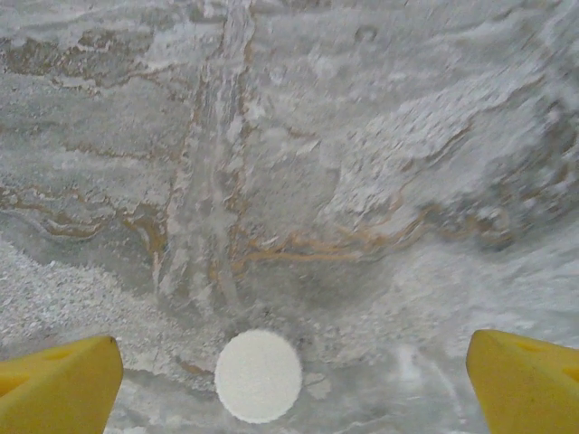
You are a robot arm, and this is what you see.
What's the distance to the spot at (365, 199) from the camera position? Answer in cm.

19.6 centimetres.

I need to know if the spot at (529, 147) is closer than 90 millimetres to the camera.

No.

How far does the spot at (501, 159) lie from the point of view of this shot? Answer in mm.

198 millimetres.

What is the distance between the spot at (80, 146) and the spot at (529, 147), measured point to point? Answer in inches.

10.4 inches.

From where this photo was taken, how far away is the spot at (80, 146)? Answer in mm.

212 millimetres.

